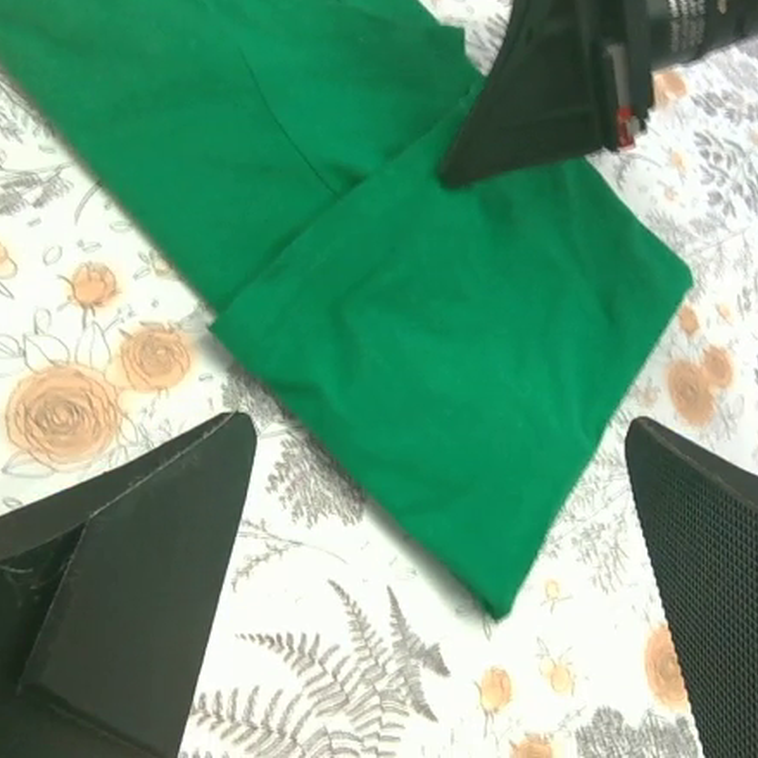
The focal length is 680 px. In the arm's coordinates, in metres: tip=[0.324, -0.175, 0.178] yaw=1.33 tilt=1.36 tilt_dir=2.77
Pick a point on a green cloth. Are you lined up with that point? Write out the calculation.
Green cloth: pixel (268, 101)
Where the gripper would land, going straight down: (235, 539)
Offset right in the image ≈ -0.018 m (measured in the arm's xy plane; from this camera angle, the point appears right of the landing spot)
Offset up in the image ≈ 0.212 m
Image right, in the arm's axes = (cos(yaw), sin(yaw)) = (cos(1.33), sin(1.33)) = (0.238, 0.971)
Image up, in the arm's axes = (-sin(yaw), cos(yaw)) = (-0.971, 0.238)
Move = offset right * image right + offset up * image up = -0.018 * (0.238, 0.971) + 0.212 * (-0.971, 0.238) = (-0.210, 0.033) m
Goal = tip + move = (0.324, -0.175) + (-0.210, 0.033) = (0.114, -0.142) m
Length of the move = sqrt((-0.210)^2 + 0.033^2) = 0.213 m
Lined up (within 0.02 m)? 0.213 >= 0.02, so no
